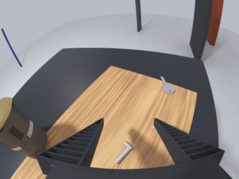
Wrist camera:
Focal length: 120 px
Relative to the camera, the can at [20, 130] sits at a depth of 12.5 centimetres.
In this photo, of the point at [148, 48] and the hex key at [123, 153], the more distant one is the point at [148, 48].
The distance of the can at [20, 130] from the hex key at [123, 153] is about 16.3 centimetres.
